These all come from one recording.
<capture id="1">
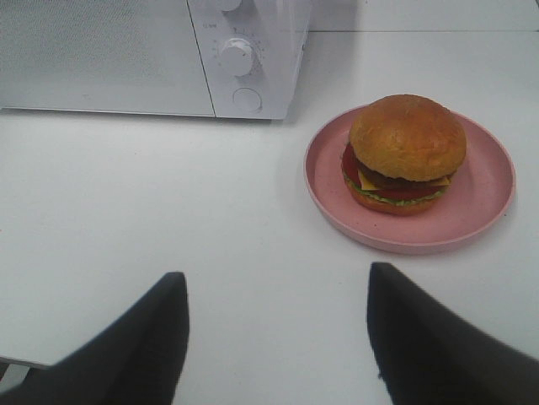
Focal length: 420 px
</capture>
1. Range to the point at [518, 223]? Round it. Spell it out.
Forty-one centimetres
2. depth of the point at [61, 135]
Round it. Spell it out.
Fifty-six centimetres
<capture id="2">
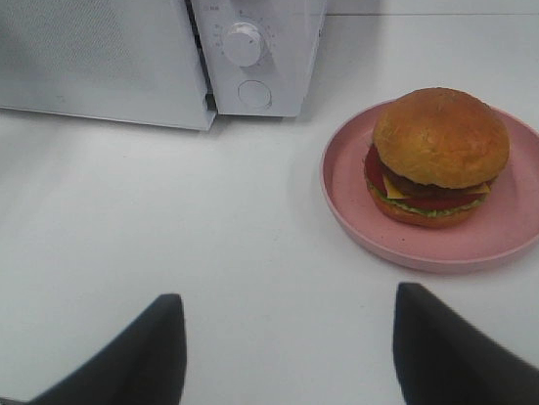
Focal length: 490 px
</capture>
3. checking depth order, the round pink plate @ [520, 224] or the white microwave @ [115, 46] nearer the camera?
The round pink plate
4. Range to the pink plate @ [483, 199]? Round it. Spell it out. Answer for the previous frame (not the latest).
Forty-two centimetres
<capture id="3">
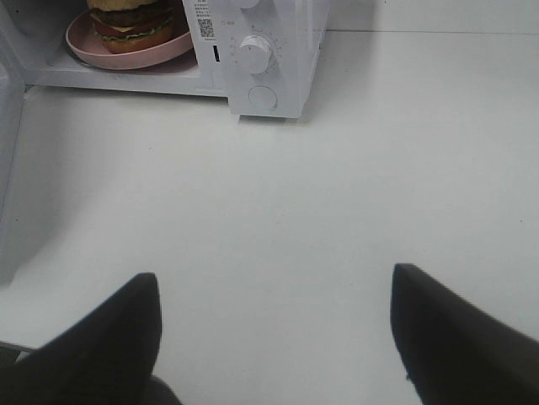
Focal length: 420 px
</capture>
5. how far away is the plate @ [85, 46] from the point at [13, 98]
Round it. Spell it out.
Twelve centimetres
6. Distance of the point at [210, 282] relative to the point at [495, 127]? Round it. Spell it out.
Thirty-seven centimetres
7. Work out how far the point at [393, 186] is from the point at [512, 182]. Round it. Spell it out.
Twelve centimetres
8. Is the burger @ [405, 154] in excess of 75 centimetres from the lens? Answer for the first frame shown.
Nope
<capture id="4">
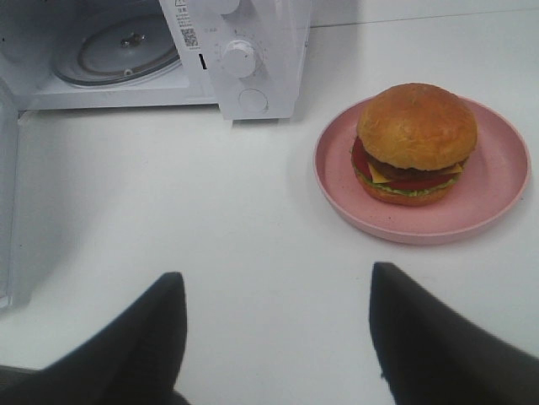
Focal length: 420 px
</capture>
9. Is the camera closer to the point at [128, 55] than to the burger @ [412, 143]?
Nope
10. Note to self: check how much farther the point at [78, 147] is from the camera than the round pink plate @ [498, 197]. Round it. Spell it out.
Seventeen centimetres
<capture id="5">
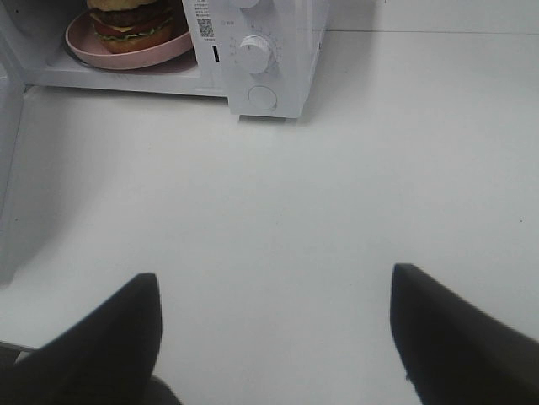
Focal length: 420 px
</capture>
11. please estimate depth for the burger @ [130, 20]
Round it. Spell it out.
Fifty-one centimetres
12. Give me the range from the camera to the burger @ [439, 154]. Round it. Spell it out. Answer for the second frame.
Thirty-six centimetres
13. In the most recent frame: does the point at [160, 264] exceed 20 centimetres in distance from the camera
Yep
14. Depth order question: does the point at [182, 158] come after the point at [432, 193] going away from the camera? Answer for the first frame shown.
Yep
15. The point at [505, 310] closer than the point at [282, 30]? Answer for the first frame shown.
Yep
